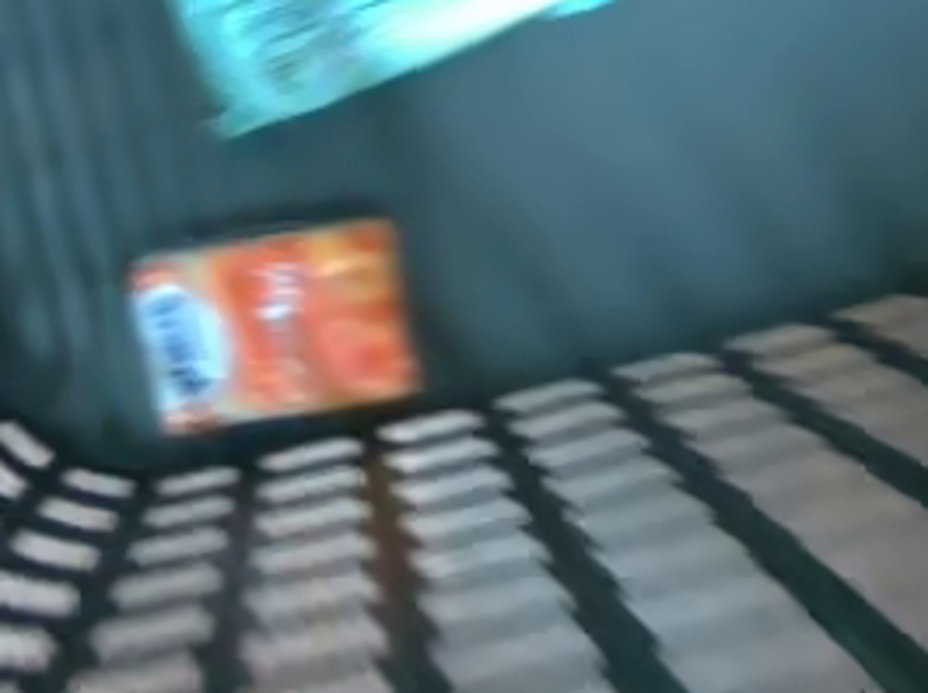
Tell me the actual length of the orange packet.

Best guess, 7.6 cm.

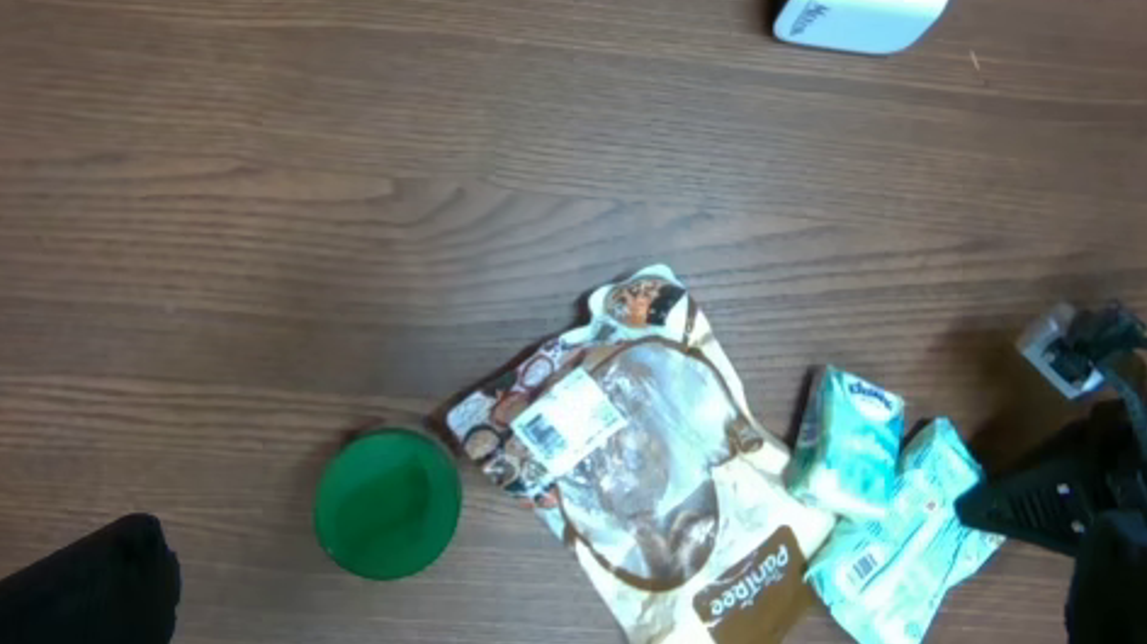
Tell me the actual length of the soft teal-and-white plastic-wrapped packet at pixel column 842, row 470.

Best guess, 7.4 cm.

